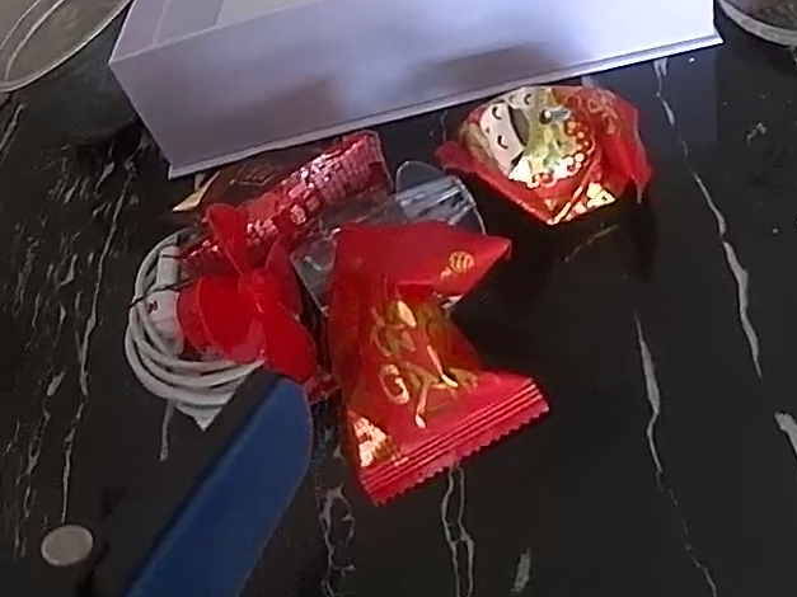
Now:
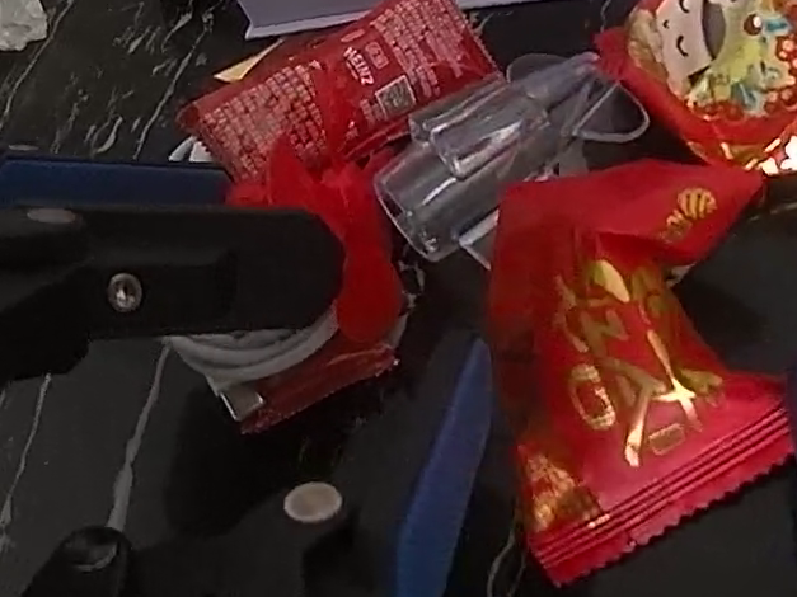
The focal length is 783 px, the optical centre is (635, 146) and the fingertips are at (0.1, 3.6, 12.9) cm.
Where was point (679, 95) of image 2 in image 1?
[507, 174]
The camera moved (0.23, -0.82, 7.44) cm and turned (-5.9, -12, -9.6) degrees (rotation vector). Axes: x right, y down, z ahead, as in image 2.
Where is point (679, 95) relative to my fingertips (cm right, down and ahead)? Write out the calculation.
Match in image 1: (507, 174)
Lens distortion: small
With the camera's turn undone = (507, 174) rotated by (5.9, 12, 9.6) degrees = (675, 86)
Parallax in y = 86 - 95 = -9 px, too small to triangulate
Depth by eye: about 15.0 cm
Right of the camera = (x - centre x) * depth / focal length = (679 - 635) * 15.0 / 783 = 0.8 cm
Down from the camera = (y - centre y) * depth / focal length = (95 - 146) * 15.0 / 783 = -1.0 cm
Offset = (right, down, depth) - fingertips = (0.8, -1.0, 15.0) - (0.1, 3.6, 12.9) = (0.7, -4.6, 2.1) cm
Between the fingers? no
